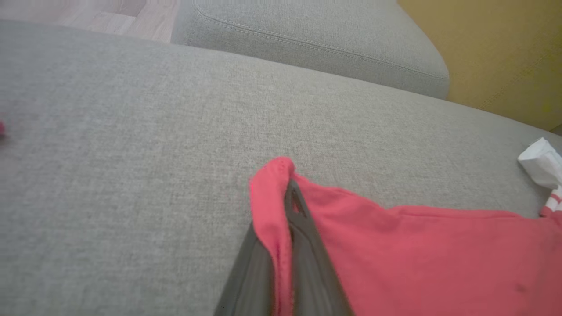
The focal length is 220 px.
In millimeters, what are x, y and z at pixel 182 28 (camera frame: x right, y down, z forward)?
(-154, -218, 329)

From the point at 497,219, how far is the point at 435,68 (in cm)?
40.2

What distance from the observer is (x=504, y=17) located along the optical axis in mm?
390

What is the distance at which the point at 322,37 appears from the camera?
345 mm

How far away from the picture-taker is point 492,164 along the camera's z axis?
19.0 centimetres

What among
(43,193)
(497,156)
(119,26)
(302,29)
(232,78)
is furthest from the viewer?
(119,26)

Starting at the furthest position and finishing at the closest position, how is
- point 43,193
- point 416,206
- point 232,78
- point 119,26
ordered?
point 119,26 > point 232,78 > point 416,206 > point 43,193

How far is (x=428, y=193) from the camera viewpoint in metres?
0.145

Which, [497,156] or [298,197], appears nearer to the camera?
[298,197]

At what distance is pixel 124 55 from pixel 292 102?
0.132m

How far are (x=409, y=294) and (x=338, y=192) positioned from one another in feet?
0.193

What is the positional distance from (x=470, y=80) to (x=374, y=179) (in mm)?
517

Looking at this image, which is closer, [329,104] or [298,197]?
[298,197]

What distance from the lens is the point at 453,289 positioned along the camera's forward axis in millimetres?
106

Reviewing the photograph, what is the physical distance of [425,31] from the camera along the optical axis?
55.8 cm

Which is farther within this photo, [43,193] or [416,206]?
[416,206]

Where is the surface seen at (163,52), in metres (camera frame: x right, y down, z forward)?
(-0.095, -0.093, 0.171)

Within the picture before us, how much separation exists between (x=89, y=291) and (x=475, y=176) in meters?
0.253

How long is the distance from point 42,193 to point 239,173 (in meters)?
0.087

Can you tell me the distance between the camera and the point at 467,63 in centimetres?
45.8

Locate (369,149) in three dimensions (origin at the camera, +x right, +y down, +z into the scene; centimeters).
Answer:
(6.5, -1.3, 15.7)

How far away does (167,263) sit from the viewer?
8.6 cm

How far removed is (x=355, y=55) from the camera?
361 millimetres
